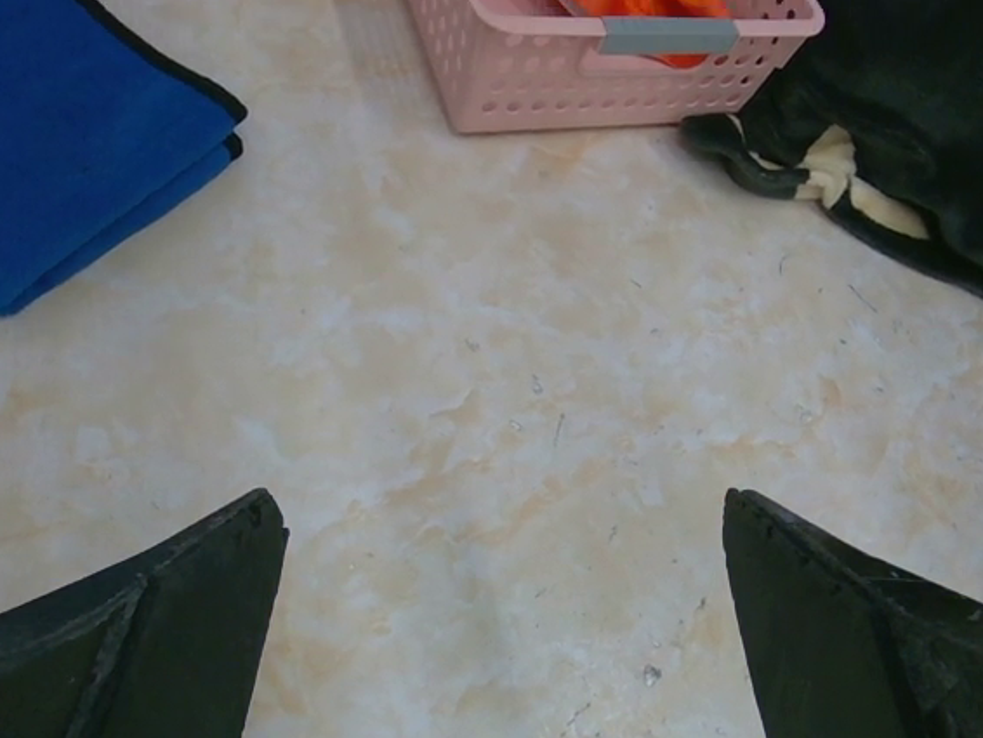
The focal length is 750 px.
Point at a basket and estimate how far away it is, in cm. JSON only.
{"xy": [537, 72], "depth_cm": 38.3}
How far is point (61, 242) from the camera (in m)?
0.32
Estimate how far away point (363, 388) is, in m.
0.35
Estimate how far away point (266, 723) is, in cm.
28.7
